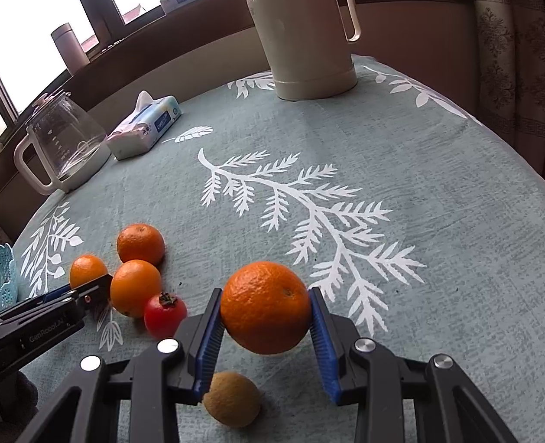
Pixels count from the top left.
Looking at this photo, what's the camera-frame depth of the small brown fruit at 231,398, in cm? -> About 9.5 centimeters.
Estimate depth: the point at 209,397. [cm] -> About 9.7 centimeters.
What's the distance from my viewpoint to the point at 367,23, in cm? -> About 48.3 centimeters.
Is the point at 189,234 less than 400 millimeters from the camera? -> Yes.
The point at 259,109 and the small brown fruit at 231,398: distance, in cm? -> About 33.3 centimeters.
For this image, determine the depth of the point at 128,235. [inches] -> About 7.3 inches.
